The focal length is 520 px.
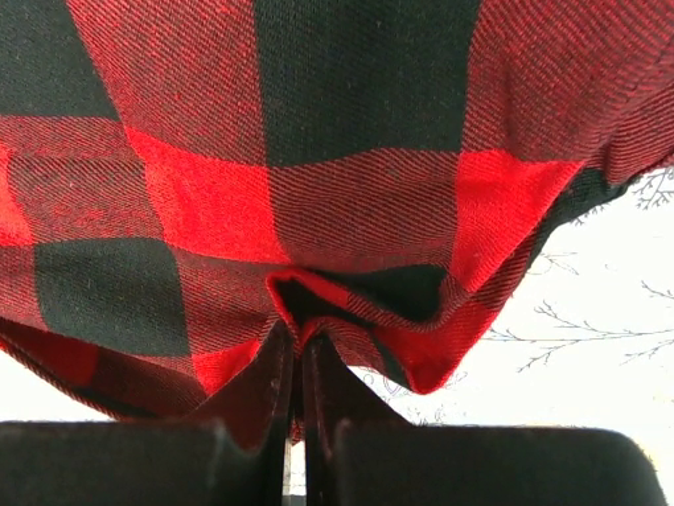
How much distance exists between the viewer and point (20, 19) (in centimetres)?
10.4

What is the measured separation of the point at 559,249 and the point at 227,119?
0.084 m

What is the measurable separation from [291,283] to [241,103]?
52mm

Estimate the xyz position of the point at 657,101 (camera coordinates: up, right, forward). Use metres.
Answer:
(0.027, 0.058, 0.097)

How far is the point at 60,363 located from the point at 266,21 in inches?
5.40

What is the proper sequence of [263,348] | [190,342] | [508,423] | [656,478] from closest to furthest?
[656,478], [263,348], [190,342], [508,423]

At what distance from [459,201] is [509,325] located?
51 millimetres

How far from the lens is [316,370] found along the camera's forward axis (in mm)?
102

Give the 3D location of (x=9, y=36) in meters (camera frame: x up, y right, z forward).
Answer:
(0.046, -0.070, 0.107)

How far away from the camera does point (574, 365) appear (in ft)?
0.514

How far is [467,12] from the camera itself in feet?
0.297

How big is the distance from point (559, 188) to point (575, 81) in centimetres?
2.1

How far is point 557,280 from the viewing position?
13.6 centimetres

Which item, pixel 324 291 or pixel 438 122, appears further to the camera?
pixel 324 291

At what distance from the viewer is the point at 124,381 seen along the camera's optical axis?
0.571 feet

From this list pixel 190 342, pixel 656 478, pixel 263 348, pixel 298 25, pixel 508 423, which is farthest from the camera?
pixel 508 423

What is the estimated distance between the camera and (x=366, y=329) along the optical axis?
0.479 ft

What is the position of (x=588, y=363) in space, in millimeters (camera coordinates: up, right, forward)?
(-33, 73, 155)

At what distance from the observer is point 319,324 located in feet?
0.457

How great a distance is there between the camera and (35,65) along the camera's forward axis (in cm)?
11.0

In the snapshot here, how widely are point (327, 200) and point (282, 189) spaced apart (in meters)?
0.010

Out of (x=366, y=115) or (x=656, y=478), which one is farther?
(x=366, y=115)

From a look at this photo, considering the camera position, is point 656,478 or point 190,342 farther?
point 190,342
